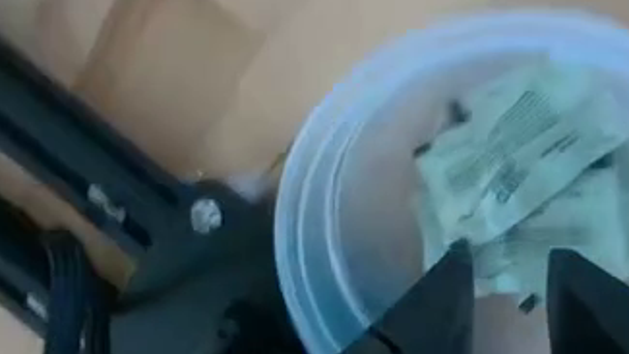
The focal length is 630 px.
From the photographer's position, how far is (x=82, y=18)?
206 mm

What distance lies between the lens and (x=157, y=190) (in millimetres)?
195

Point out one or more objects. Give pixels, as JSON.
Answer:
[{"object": "clear bin", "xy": [533, 231]}]

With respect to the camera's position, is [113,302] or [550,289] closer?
[550,289]

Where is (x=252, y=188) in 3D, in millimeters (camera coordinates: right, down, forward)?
(-18, 3, 198)

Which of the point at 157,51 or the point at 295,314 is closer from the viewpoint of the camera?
the point at 295,314

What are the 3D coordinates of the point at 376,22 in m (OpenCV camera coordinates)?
(0.018, -0.043, 0.173)

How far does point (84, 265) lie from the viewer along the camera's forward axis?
0.20 meters

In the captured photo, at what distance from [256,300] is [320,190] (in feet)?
0.16

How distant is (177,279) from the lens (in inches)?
7.32

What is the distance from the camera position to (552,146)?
0.14 m

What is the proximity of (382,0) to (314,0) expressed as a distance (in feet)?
0.06

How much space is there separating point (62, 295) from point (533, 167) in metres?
0.14

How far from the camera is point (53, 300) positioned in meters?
0.20

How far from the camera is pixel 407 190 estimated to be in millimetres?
168

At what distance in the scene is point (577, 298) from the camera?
0.258 ft

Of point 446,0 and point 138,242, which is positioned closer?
point 446,0
